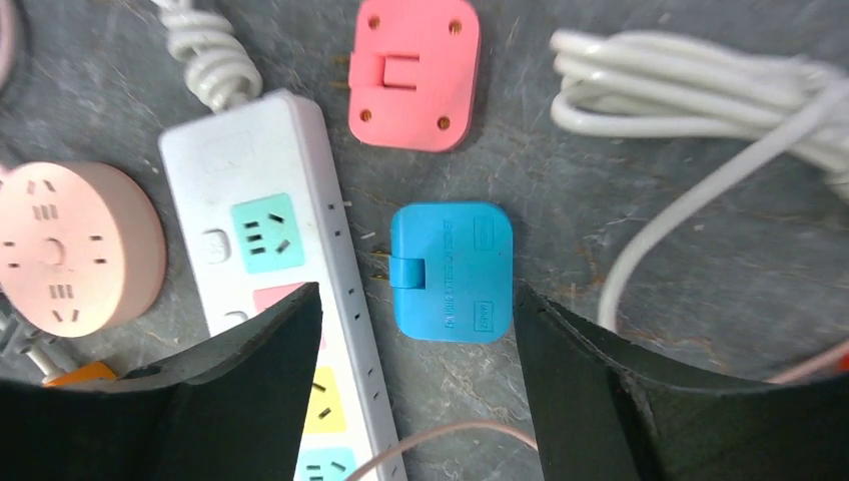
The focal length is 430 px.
If you traced a finger across the picture starting from its left side, would it hit the blue plug after the white power strip?
a: no
b: yes
Answer: b
Would the blue plug have to move leftward in the image to sit directly above or below the white power strip?
a: yes
b: no
Answer: a
